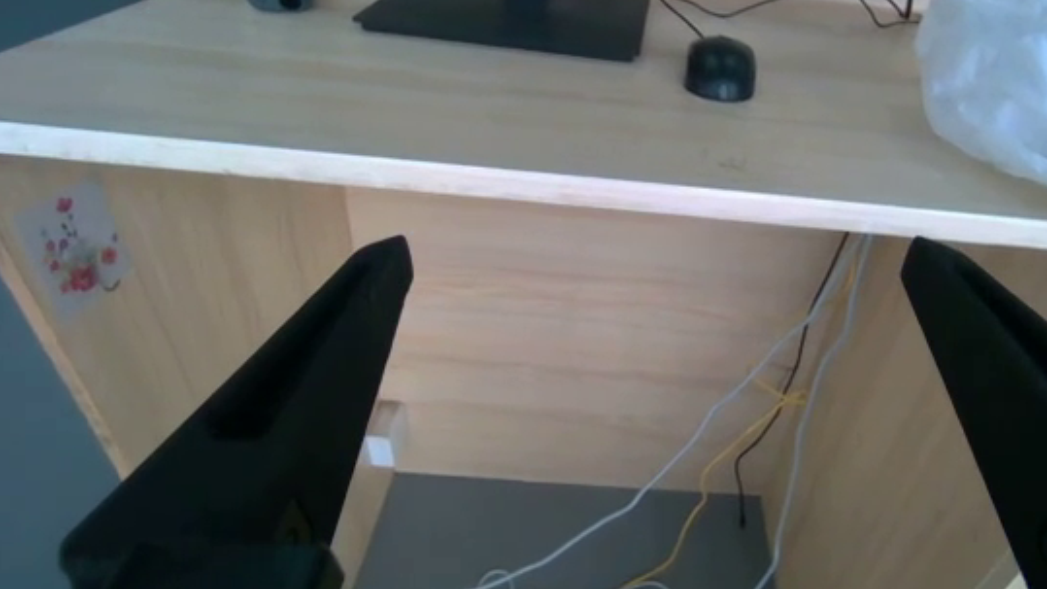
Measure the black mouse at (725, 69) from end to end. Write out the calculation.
Real span ≈ 4.7 cm
Edges: (688, 69), (754, 69)
Apparent span = 754 − 688 = 66 px
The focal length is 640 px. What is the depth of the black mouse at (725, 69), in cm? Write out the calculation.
Distance = focal length × real span / apparent span = 640 × 4.7 / 66 = 45.6 cm
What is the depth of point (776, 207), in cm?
36.3
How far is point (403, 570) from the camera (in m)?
1.08
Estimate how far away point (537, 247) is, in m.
0.92
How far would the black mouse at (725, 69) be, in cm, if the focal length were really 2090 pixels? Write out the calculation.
Distance = focal length × real span / apparent span = 2090 × 4.7 / 66 = 148.8 cm
